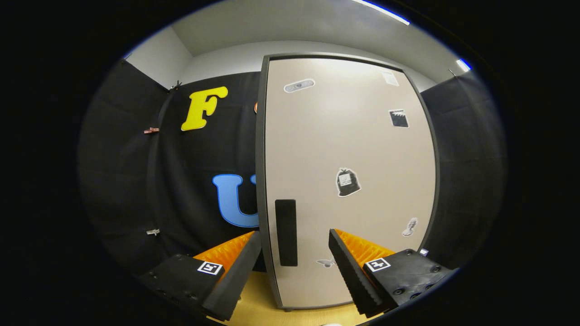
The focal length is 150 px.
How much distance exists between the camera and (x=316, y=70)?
0.242m

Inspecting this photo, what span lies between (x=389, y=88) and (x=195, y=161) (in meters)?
0.832

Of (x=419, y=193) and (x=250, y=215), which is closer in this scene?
(x=419, y=193)

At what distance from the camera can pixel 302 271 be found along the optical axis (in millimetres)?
216

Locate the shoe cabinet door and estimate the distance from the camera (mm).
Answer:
(349, 149), 227 mm

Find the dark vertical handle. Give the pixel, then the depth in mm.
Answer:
(286,232), 219 mm

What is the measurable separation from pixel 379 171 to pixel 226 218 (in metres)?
0.683

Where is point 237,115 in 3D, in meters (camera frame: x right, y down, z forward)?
(-0.286, -0.312, 0.668)

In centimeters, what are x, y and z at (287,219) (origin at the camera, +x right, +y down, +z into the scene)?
(-1.1, 9.1, 22.0)

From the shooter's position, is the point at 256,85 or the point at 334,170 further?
the point at 256,85

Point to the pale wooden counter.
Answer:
(258, 310)

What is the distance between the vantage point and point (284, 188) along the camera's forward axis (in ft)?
0.743

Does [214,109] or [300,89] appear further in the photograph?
[214,109]

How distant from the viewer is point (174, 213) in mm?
578

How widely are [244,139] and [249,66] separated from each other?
23.04 inches

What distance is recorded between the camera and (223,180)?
2.136ft

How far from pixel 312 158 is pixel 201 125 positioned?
70.6cm

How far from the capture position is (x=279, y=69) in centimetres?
24.6

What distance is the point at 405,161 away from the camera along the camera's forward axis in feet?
0.719

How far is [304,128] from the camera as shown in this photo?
0.766 feet
